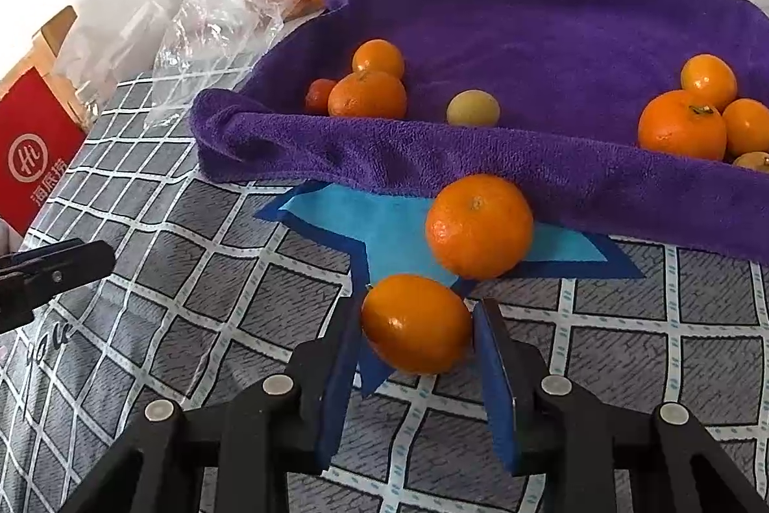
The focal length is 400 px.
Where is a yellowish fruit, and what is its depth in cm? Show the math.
Position in the image: (475, 107)
Edge pixels: (447, 108), (500, 108)
Span in the image = 500 - 447 = 53 px
Actual span ≈ 2.5 cm
Distance from the camera = focal length * actual span / span in the image = 400 * 2.5 / 53 = 18.9 cm
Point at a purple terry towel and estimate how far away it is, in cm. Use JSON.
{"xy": [572, 49], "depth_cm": 23.1}
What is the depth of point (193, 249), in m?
0.185
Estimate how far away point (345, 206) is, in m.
0.187
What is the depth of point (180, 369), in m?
0.141
